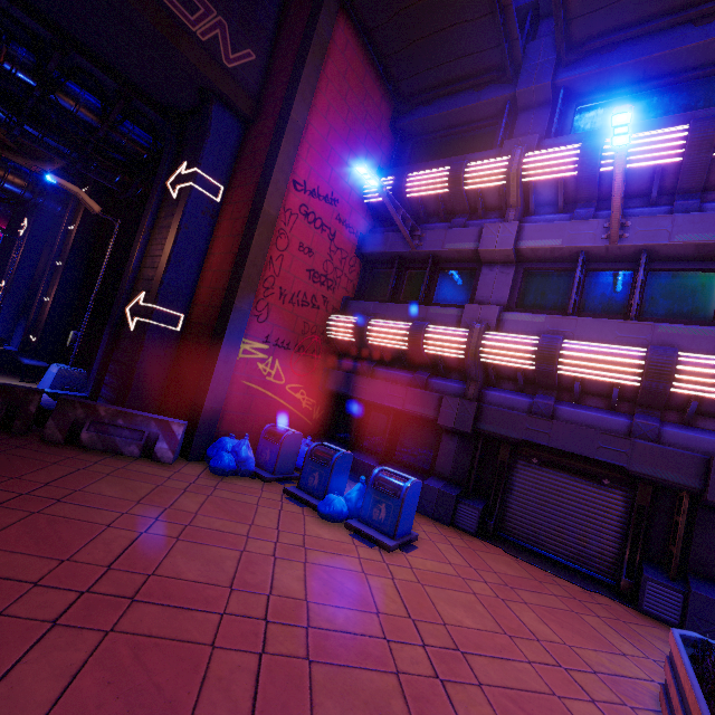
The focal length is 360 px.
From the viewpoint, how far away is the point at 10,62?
9125mm

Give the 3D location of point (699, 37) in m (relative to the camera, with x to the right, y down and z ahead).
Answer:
(7.49, -7.00, 7.82)

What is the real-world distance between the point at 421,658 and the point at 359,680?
0.86m

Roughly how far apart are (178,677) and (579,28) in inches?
554

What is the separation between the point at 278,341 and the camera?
9.98m

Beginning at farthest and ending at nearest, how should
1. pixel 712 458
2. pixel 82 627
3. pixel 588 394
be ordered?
pixel 588 394, pixel 712 458, pixel 82 627

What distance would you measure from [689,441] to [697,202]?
16.0 feet

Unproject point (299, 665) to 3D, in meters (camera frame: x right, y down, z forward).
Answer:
(-0.52, 2.80, 3.26)

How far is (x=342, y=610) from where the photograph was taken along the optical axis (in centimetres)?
421

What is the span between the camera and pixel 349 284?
39.4 feet

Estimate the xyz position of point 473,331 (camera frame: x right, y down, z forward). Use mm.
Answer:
(2782, -632, 8602)

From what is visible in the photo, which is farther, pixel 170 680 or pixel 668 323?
pixel 668 323

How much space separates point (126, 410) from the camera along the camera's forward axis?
25.2 ft

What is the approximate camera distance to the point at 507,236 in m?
9.13

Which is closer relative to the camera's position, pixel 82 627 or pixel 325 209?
pixel 82 627

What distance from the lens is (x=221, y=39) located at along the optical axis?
937 cm

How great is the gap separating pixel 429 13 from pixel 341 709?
13833 mm

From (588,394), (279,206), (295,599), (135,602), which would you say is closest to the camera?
(135,602)

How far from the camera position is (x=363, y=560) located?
18.4 feet

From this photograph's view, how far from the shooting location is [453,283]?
1064 cm

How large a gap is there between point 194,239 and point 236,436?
5.48m

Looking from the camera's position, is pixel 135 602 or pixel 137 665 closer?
pixel 137 665

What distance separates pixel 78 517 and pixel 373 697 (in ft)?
13.8
